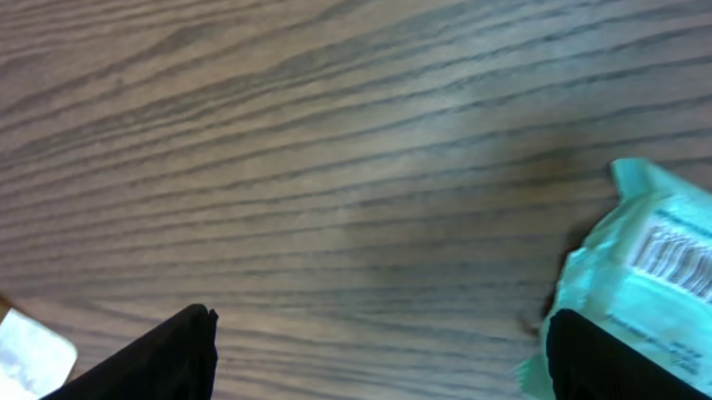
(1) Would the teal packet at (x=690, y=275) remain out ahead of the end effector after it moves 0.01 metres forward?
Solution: yes
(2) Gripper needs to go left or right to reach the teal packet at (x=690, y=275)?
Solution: right
